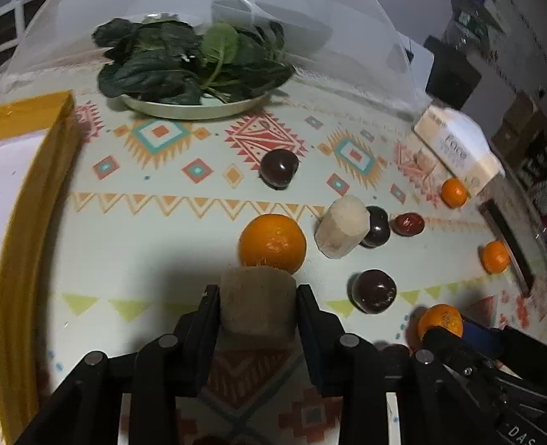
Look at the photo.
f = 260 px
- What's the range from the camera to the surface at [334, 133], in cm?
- 25.7 cm.
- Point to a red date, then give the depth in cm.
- [407, 224], 18.7 cm
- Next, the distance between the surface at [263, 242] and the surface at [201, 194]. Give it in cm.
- About 6.5 cm apart.
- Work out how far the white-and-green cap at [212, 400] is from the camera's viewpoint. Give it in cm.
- I can't answer that: there isn't a white-and-green cap in the photo.
